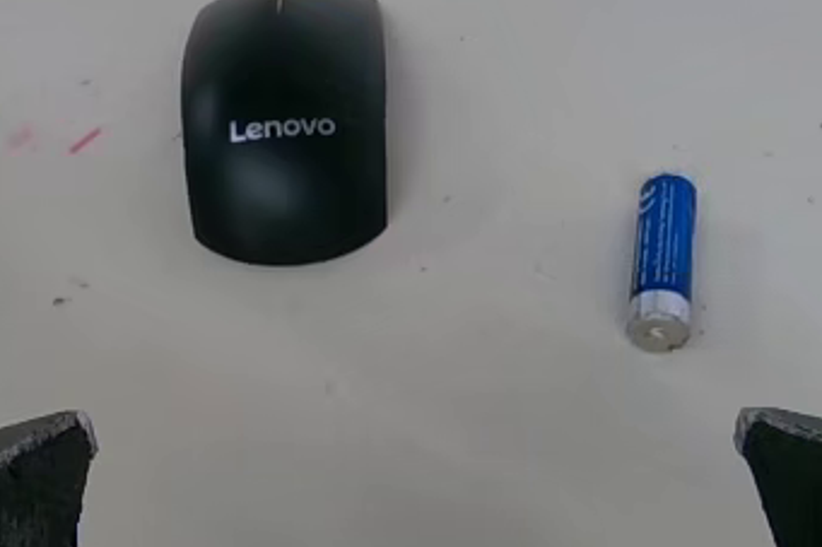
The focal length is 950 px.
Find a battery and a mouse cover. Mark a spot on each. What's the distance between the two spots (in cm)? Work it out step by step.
Battery: at (664, 259), depth ≈ 22.0 cm
Mouse cover: at (288, 153), depth ≈ 23.2 cm
Difference across the image ≈ 9.2 cm
Depth difference = 23.2 − 22.0 = 1.2 cm
Total distance = √(difference across the image² + depth difference²) = √(9.2² + 1.2²) = 9.3 cm
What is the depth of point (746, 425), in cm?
10.3
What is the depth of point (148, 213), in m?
0.255
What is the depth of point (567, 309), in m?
0.225
